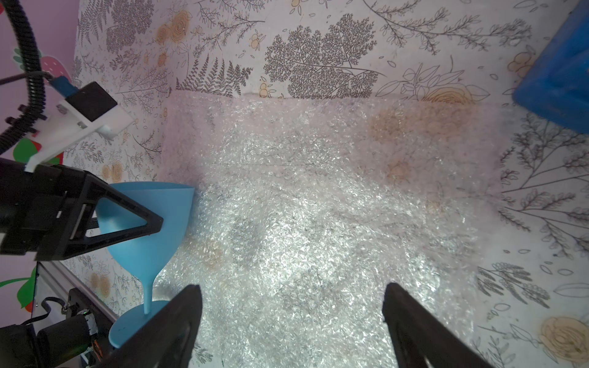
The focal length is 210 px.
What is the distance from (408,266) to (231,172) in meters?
0.211

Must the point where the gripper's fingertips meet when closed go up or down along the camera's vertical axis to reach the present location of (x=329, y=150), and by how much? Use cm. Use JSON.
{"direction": "up", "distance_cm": 7.9}

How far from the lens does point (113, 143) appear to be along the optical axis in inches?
15.42

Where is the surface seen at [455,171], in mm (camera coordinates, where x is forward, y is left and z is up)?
(163, -130, 7)

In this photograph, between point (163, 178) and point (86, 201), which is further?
point (163, 178)

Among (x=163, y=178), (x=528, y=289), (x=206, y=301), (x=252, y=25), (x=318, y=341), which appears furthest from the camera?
(x=163, y=178)

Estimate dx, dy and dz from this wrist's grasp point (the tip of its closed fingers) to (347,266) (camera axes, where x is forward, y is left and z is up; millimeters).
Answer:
(102, -53, -25)

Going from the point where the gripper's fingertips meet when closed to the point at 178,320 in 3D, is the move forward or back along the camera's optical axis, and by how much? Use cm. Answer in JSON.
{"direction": "back", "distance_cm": 1.7}

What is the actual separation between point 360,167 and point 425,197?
0.057 metres

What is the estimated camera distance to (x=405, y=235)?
177 mm

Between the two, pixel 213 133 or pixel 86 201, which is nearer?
pixel 86 201

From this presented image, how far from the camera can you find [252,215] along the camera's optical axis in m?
0.247

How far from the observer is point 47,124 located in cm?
16.2

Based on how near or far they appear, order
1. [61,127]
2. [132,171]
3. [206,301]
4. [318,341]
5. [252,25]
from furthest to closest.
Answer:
[132,171] → [206,301] → [252,25] → [318,341] → [61,127]

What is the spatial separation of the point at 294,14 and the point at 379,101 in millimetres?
137

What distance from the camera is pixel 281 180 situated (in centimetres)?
23.1

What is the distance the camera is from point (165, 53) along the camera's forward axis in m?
0.329

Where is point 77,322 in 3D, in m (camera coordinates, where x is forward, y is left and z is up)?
(0.366, 0.379, -0.235)

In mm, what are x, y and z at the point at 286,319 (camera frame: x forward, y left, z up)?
(223, 5, -140)

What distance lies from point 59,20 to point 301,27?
647 mm

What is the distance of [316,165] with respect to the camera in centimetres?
21.4

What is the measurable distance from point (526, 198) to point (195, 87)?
36.5cm

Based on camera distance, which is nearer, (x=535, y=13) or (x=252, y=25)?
(x=535, y=13)

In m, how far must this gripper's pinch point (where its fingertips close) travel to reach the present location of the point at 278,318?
0.161

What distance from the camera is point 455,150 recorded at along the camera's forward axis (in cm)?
16.2

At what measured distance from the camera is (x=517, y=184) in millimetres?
148

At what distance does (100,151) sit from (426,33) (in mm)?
555
